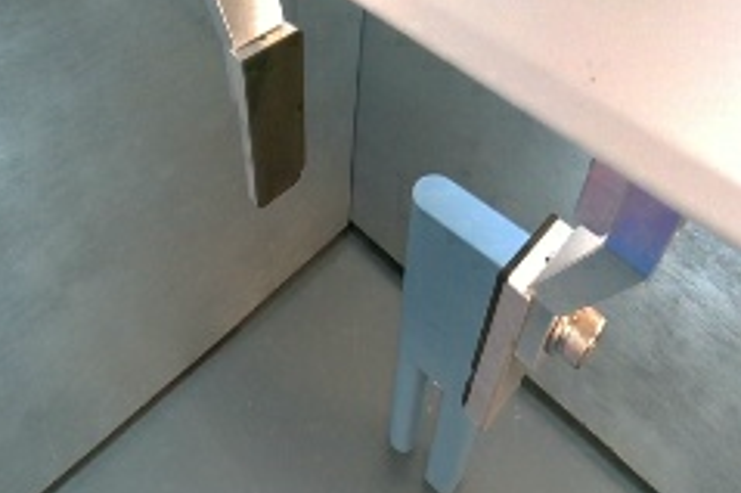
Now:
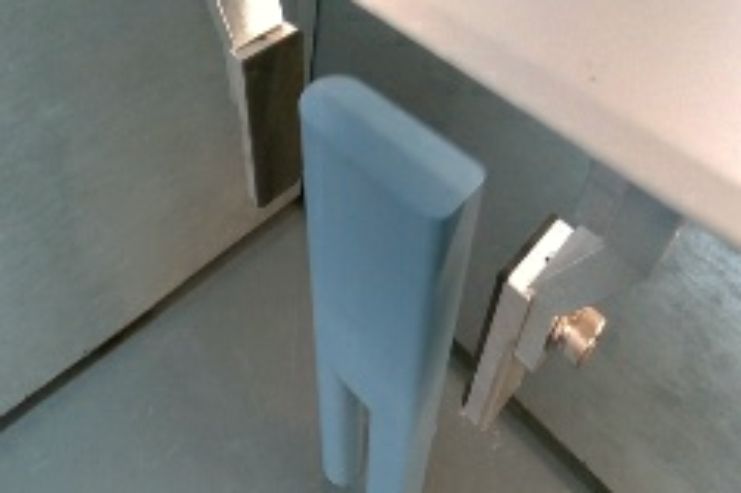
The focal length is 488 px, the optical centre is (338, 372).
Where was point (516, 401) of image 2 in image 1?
[531, 382]
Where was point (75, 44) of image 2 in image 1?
[183, 119]
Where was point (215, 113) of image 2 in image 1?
hidden
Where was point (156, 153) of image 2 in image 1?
[242, 199]
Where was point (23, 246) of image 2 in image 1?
[147, 279]
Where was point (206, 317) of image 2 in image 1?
[282, 328]
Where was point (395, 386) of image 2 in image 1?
[466, 368]
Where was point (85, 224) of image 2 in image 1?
[191, 259]
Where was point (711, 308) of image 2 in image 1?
[672, 307]
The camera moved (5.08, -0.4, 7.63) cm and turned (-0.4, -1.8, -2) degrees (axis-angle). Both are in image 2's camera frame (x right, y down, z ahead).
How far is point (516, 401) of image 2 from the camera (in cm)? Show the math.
Match in image 1: (531, 382)
Lens distortion: small
Corrected for the turn = (531, 382) rotated by (0.4, 1.8, 2) degrees = (549, 386)
Shift in x = 549 − 516 = 33 px
Pixels from centre = 549 − 338 = 211 px
Depth = (focal length × move right − pixels from centre × move ahead) ÷ shift = (488 × 5.08 − 211 × 7.63) ÷ 33 = (2479.04 − 1609.93) ÷ 33 = 869.11 ÷ 33 = 26.3 cm
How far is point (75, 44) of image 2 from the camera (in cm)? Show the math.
Match in image 1: (183, 119)
Lens distortion: small, but non-square pixels can throw off triangulation
Depth by eye ≈ 26.2 cm
